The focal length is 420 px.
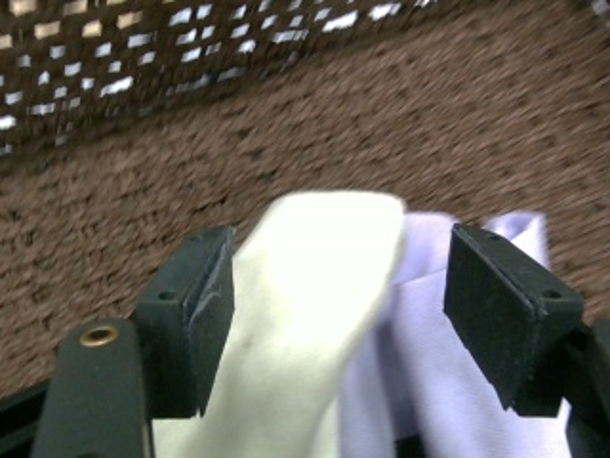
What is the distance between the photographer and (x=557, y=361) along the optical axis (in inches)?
2.81

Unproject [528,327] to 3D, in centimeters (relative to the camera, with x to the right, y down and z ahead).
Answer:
(3.8, 1.7, 7.1)

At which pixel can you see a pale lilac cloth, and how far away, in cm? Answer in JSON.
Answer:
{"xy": [460, 380], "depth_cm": 12.2}

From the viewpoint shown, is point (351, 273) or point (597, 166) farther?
point (597, 166)

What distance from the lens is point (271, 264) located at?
96mm

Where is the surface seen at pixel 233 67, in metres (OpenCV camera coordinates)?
(-0.033, -0.073, 0.188)

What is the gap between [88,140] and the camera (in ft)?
0.568

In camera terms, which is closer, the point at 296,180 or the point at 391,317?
the point at 391,317

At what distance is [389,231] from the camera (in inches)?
3.77

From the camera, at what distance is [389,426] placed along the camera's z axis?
13.0 centimetres

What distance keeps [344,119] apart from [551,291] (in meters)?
0.128

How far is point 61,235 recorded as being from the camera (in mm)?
162

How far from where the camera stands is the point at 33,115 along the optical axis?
0.166 m

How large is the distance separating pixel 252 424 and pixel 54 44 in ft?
0.454

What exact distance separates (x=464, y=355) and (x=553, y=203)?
3.75 inches

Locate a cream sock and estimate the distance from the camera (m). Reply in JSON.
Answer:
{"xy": [307, 315], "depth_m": 0.106}

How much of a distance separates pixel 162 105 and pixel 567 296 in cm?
16.7

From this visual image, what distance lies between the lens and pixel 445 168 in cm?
17.9
